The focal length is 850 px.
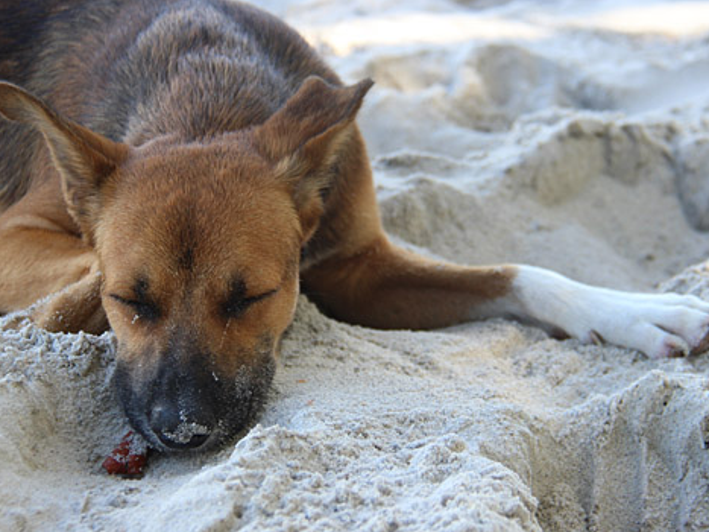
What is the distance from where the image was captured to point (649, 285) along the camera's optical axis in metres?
4.12

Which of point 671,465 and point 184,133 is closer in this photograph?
point 671,465

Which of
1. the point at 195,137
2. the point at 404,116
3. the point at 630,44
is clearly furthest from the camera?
the point at 630,44

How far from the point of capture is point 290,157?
109 inches

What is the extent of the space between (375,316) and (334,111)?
101cm

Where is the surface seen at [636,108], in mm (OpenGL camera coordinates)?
(1859, 1035, -5625)

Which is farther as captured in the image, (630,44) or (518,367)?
(630,44)

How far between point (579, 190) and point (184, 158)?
9.02 feet

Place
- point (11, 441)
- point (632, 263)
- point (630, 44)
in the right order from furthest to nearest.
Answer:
1. point (630, 44)
2. point (632, 263)
3. point (11, 441)

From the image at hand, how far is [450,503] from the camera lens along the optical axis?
176 centimetres

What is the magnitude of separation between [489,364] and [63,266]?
5.17ft

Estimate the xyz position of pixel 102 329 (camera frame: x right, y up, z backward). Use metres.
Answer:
(-0.85, -0.21, -2.89)

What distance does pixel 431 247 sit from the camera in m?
4.25

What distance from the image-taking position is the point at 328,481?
1.93 m

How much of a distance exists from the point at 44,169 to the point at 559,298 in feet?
6.98

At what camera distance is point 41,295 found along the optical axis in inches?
123

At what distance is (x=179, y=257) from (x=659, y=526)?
147cm

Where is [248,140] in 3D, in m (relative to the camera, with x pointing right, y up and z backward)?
(-0.35, 0.41, -2.82)

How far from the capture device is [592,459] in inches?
92.3

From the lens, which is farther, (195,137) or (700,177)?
(700,177)

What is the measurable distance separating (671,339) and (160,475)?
1806 mm

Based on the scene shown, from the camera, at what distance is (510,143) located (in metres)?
4.97

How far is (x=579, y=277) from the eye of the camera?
408 centimetres
